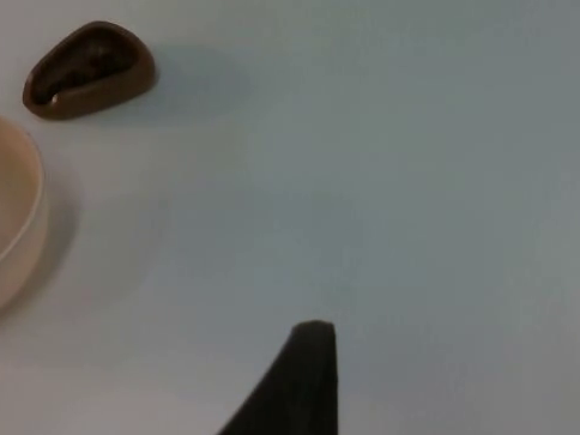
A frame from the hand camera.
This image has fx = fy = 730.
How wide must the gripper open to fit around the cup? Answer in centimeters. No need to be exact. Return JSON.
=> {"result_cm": 6}
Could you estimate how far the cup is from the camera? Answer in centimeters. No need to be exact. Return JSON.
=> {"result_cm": 53}
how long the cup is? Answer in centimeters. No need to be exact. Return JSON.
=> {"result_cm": 9}
